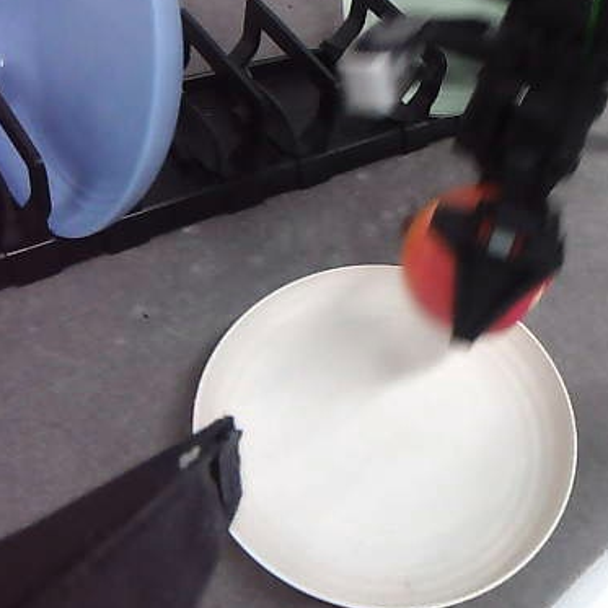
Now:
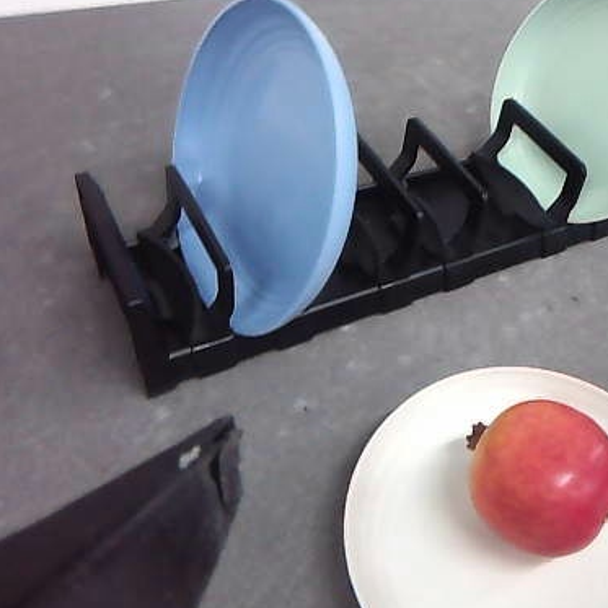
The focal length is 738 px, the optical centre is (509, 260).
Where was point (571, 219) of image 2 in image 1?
[432, 113]
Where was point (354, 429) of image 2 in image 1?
[202, 334]
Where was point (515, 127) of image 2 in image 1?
[370, 13]
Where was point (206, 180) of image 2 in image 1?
[9, 65]
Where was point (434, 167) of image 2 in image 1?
[280, 54]
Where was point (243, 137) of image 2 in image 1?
[50, 13]
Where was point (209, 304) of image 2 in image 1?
[22, 204]
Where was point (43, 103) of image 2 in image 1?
out of view
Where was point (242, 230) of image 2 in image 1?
[56, 122]
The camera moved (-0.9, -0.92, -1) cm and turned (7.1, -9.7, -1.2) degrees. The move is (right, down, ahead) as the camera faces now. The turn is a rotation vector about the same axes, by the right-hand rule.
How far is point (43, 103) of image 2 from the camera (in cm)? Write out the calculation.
In image 1: out of view, so can't triangulate
Depth ≈ 61.5 cm
